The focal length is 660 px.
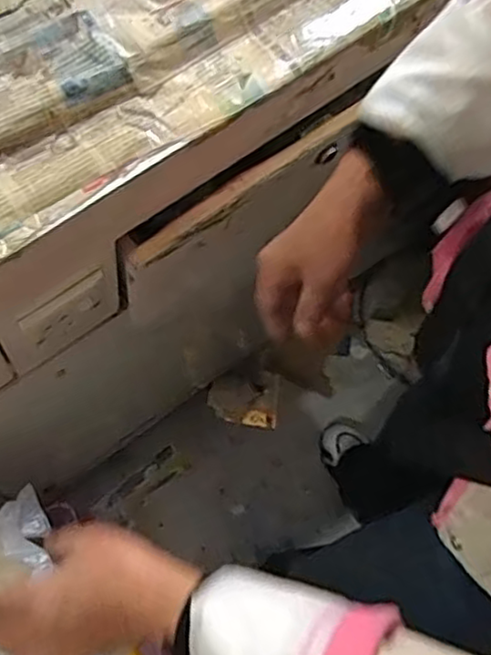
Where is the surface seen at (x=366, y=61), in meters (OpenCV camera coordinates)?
(0.105, -0.244, 0.616)

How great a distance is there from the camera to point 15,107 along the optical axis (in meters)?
0.466

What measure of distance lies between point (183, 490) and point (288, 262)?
3.014 ft

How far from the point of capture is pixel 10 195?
1.490 ft

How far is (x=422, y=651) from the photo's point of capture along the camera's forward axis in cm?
37.2

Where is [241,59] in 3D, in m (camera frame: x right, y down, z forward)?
(-0.006, -0.221, 0.537)

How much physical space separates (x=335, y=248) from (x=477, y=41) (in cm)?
15.1

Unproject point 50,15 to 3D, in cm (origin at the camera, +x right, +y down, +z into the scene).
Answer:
(-15.6, -24.9, 49.2)

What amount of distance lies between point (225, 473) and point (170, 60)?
96.9 cm

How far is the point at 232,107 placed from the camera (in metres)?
0.518

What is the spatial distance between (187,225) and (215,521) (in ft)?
2.857

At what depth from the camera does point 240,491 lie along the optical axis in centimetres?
133.3

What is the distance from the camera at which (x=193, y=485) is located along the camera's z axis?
1324mm

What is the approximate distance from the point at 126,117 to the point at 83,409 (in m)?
0.829

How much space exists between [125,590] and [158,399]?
0.923 m

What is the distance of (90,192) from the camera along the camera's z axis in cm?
47.3

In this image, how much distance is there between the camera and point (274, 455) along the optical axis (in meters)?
1.367

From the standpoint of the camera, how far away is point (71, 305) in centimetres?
55.5
